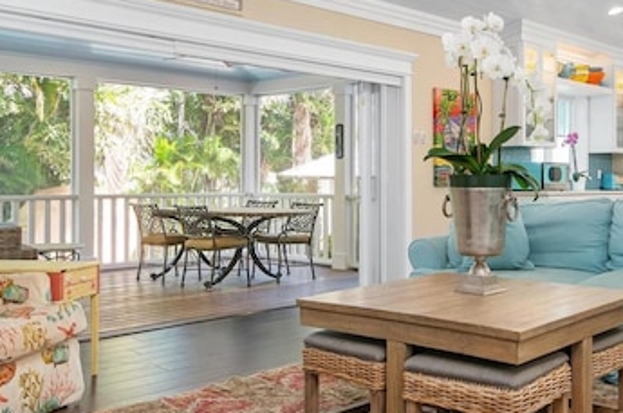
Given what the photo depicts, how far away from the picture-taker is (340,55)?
541cm

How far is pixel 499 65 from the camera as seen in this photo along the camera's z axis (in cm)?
248

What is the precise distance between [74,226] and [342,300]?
20.2 ft

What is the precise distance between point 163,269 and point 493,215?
579 cm

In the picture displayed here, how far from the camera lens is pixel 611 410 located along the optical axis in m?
2.62

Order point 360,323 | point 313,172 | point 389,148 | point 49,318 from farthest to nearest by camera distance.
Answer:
point 313,172 > point 389,148 > point 49,318 > point 360,323

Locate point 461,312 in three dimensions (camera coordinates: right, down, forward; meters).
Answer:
(0.50, 0.35, 2.25)

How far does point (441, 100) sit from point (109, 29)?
316 cm

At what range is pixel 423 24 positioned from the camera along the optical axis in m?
6.04

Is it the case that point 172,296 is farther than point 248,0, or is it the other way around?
point 172,296

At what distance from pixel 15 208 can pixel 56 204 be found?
1.52ft

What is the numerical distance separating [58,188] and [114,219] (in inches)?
28.1

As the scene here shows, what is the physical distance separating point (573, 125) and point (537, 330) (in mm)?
6857

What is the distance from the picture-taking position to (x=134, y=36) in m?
4.32

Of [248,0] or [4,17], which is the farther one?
[248,0]

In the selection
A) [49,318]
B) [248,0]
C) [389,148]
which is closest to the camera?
[49,318]

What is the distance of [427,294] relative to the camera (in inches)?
103

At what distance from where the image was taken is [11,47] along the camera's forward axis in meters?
7.59

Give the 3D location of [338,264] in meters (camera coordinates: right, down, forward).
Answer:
(0.33, 0.67, 8.16)

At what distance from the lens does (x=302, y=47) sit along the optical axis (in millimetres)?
5137

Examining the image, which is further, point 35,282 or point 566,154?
point 566,154

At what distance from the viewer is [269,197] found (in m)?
9.45

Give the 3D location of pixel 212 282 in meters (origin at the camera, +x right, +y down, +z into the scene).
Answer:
(-0.96, 0.74, 6.94)
